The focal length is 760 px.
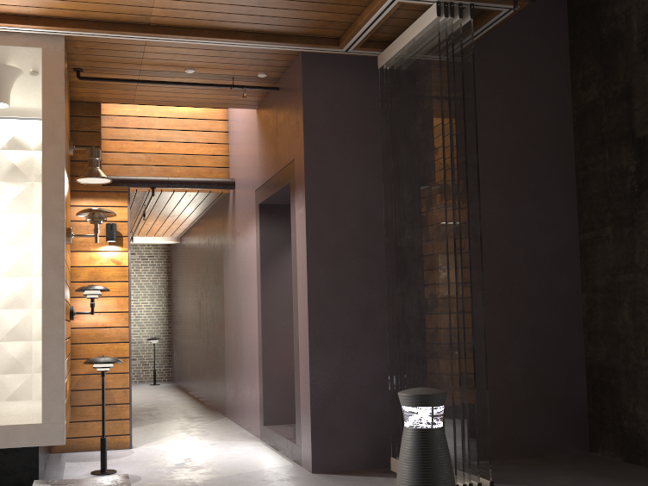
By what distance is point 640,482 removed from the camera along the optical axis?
196 inches

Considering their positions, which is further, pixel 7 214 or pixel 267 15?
pixel 7 214

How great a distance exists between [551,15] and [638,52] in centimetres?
99

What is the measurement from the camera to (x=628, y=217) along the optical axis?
5.68m

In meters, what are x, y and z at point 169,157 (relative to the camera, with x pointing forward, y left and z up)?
(8.29, 1.69, 0.94)

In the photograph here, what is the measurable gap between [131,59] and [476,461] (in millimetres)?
3734

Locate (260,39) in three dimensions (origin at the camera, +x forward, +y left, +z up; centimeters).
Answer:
(527, 44, 140)

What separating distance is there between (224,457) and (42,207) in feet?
8.25

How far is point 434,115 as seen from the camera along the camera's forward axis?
4.73m

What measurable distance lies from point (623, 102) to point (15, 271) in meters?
5.00

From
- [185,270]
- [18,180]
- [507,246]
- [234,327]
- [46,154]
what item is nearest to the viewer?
[46,154]

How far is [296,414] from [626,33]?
3704mm

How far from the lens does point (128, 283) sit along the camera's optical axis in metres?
6.67

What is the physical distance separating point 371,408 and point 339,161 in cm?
182

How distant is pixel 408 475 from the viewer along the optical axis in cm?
410

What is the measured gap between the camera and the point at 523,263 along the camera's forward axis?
238 inches

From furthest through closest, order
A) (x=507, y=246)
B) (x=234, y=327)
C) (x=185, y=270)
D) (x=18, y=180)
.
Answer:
(x=185, y=270), (x=234, y=327), (x=18, y=180), (x=507, y=246)

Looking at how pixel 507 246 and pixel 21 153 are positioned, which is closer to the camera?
pixel 507 246

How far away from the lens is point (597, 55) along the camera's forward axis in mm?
6036

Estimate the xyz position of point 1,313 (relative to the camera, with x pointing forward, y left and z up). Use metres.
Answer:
(6.27, 2.72, -0.59)

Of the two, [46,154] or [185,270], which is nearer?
[46,154]

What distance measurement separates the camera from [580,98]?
623 centimetres

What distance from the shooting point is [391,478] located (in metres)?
5.17
